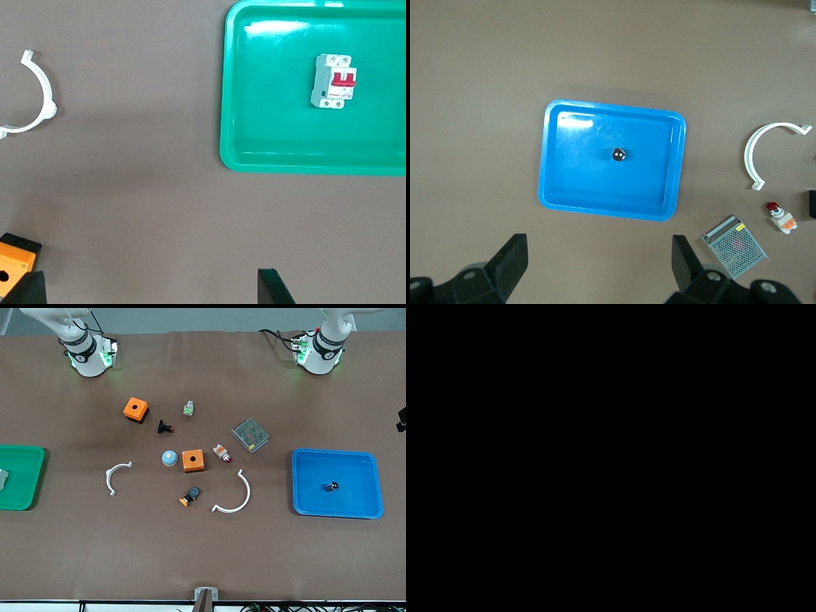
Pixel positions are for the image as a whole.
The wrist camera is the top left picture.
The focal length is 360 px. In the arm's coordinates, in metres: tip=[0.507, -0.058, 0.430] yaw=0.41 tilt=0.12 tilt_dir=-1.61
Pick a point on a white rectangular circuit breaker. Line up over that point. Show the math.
White rectangular circuit breaker: at (335, 81)
Spot straight below the gripper: (180, 122)
Gap right in the image ≈ 0.215 m
Gap up in the image ≈ 0.068 m
Image right, in the arm's axes = (cos(yaw), sin(yaw)) = (cos(0.41), sin(0.41)) = (0.917, 0.399)
Image up, in the arm's axes = (-sin(yaw), cos(yaw)) = (-0.399, 0.917)
Move = gap right × image right + gap up × image up = 0.215 × (0.917, 0.399) + 0.068 × (-0.399, 0.917) = (0.170, 0.148) m
Goal = tip + move = (0.507, -0.058) + (0.170, 0.148) = (0.677, 0.090) m
Distance to move = √(0.170² + 0.148²) = 0.225 m
Lined up before the move (within 0.02 m)? 0.225 ≥ 0.02, so no
